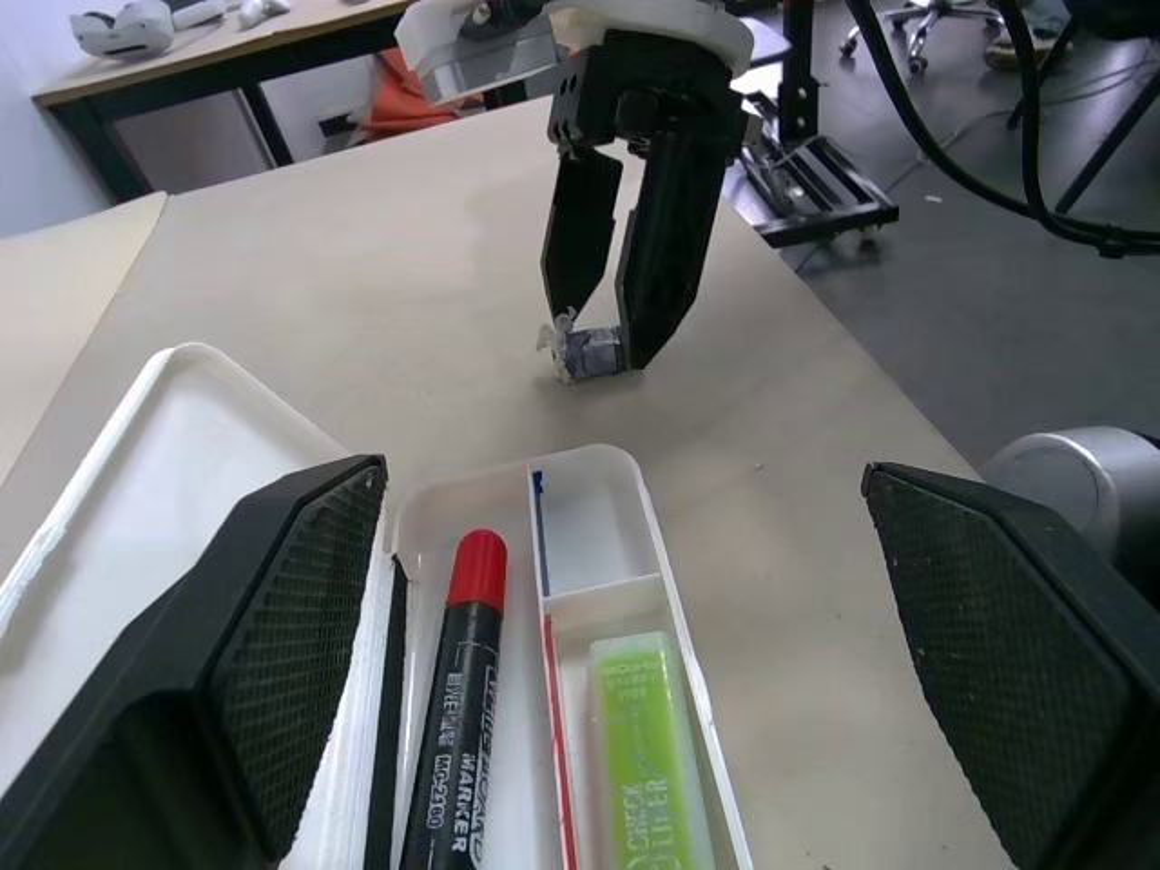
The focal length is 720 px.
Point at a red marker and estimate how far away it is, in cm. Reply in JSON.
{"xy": [448, 798], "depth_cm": 17.1}
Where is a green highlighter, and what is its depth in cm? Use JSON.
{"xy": [655, 805], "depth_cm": 16.0}
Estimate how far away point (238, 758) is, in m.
0.062
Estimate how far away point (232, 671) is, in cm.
5.9
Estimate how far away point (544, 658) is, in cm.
20.3
